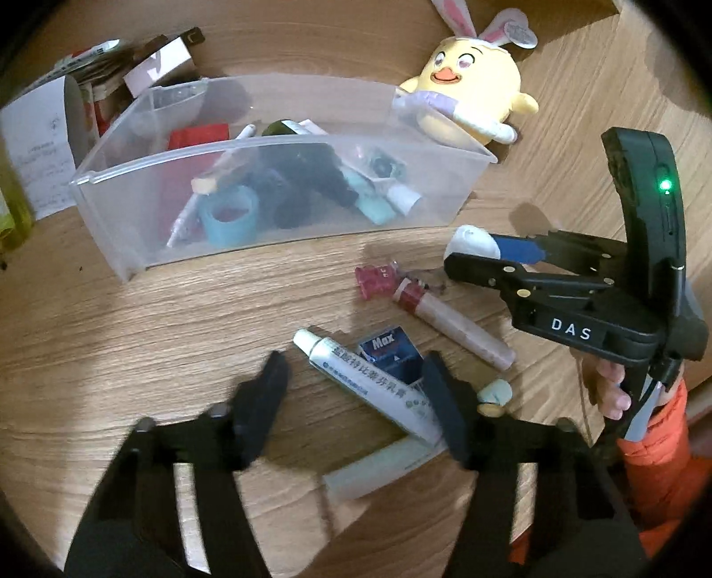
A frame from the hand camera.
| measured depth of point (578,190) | 25.8 centimetres |
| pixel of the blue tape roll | (228,215) |
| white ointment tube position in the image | (356,378) |
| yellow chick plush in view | Yes |
